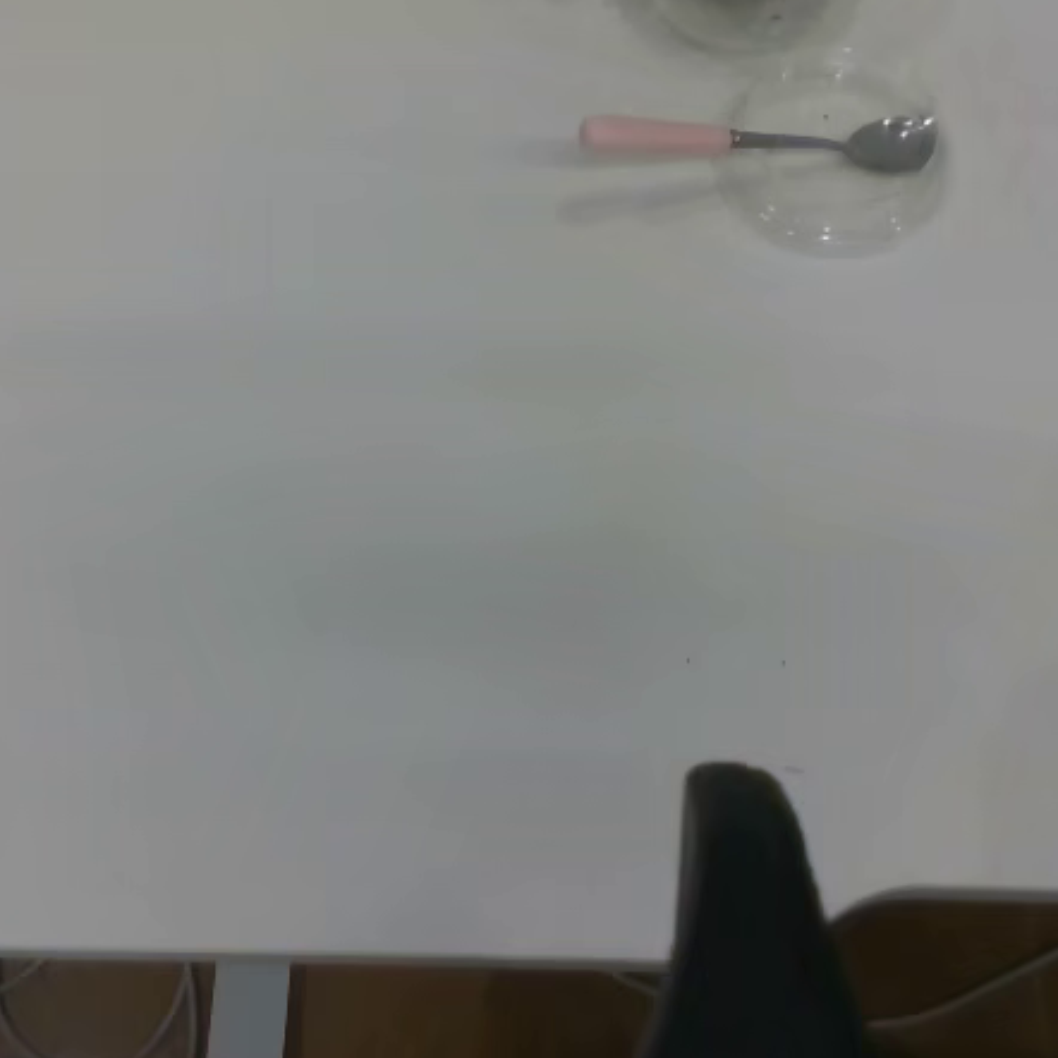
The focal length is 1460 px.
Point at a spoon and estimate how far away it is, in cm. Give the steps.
Location: (891, 144)
Edge pixels: (582, 144), (934, 144)
Apparent size = 934 − 582 = 352 px
Physical size ≈ 14.0 cm
Depth = focal length × physical size / apparent size = 1460 × 14.0 / 352 = 58.1 cm
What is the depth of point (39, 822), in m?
0.466
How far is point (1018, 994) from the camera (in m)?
1.272
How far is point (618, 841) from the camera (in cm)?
46.3
